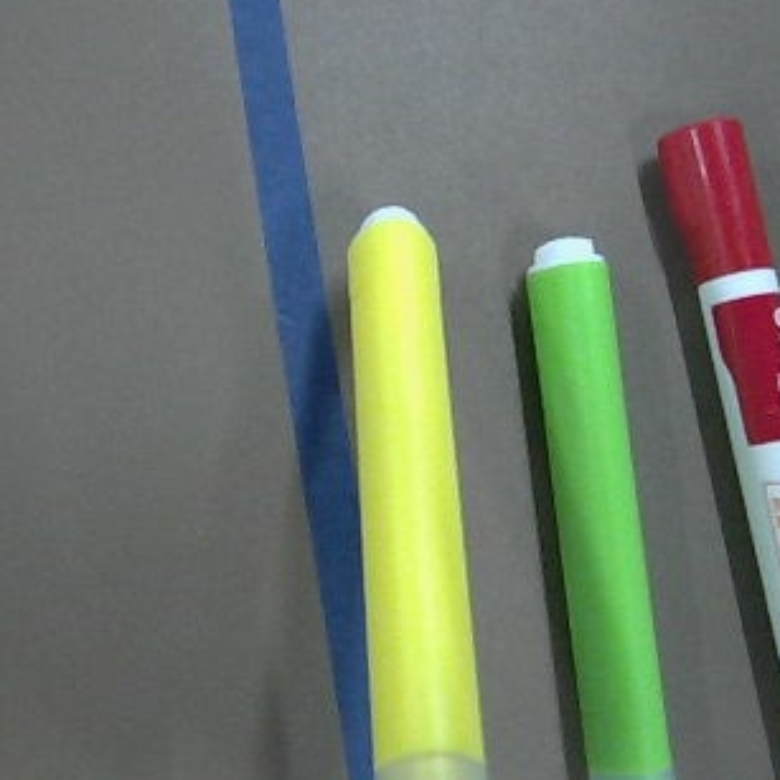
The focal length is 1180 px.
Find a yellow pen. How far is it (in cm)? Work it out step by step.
Pixel: (412, 522)
Edges: (364, 599), (468, 590)
Size in pixels = √((468 − 364)² + (599 − 590)²) = 104 px
Physical size ≈ 1.5 cm
Depth = focal length × physical size ÷ size in pixels = 1180 × 1.5 ÷ 104 = 17.0 cm
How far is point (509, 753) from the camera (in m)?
0.217
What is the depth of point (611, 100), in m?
0.241
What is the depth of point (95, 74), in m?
0.225
